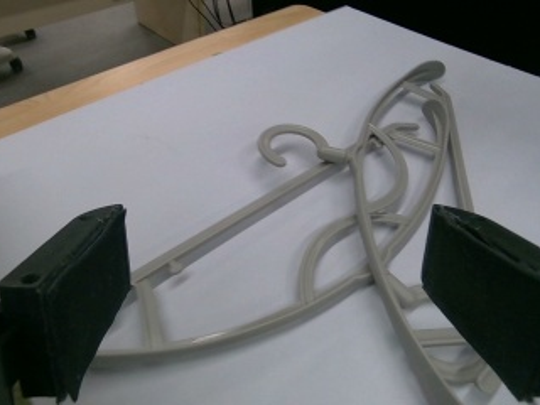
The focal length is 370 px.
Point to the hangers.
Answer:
[353,194]

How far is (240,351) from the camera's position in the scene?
0.750 ft

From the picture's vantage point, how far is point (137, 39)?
178.7cm

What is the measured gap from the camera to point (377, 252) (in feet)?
0.900

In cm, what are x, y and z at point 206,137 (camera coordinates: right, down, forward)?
(-6.5, -6.6, 37.0)

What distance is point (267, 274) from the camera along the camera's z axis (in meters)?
0.268

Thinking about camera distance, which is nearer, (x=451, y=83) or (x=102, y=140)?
(x=102, y=140)

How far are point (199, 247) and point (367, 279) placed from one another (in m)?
0.125

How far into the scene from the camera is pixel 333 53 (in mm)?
507

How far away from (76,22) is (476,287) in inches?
91.81

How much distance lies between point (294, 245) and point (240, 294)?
0.059m

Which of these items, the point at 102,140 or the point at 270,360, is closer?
the point at 270,360

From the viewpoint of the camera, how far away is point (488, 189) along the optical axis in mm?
344

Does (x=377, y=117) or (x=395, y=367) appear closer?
(x=395, y=367)

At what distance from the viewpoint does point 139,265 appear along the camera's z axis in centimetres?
26.4

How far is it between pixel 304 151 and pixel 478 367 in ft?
0.727

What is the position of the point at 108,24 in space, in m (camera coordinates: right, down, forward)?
(-0.866, -0.956, 1.887)

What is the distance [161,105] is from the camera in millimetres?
402
